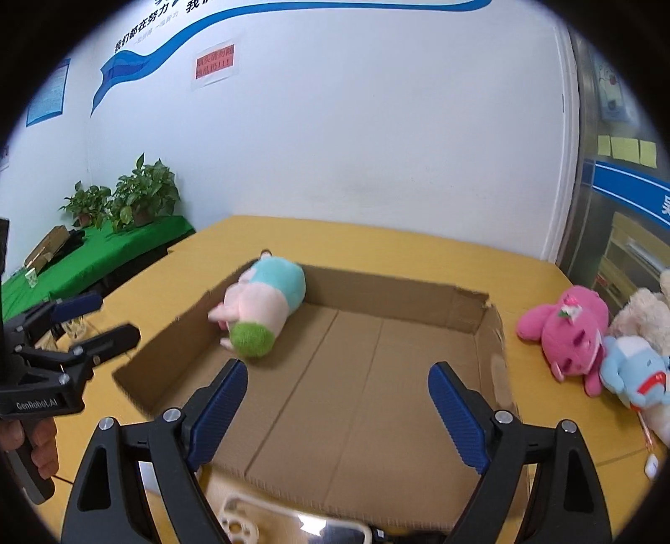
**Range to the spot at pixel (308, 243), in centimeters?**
75.9 centimeters, roughly.

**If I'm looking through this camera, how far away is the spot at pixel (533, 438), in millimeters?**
Looks like 56 millimeters.

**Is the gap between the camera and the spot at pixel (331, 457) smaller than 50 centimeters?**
Yes

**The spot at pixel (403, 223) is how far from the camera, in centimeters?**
Approximately 88.0 centimeters.

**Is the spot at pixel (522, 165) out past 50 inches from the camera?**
No

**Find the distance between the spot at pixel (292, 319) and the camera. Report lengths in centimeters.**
I'd estimate 44.5 centimeters.

